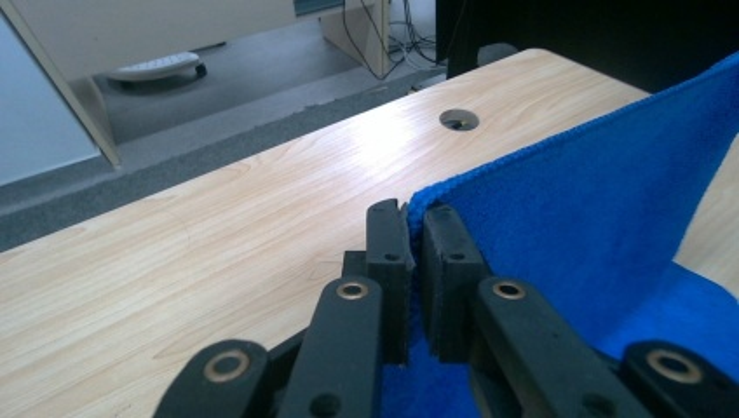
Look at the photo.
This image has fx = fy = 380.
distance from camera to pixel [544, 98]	506 millimeters
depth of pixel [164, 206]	383 millimeters
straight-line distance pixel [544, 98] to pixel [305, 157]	329 millimeters
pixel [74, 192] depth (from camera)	1250 millimeters
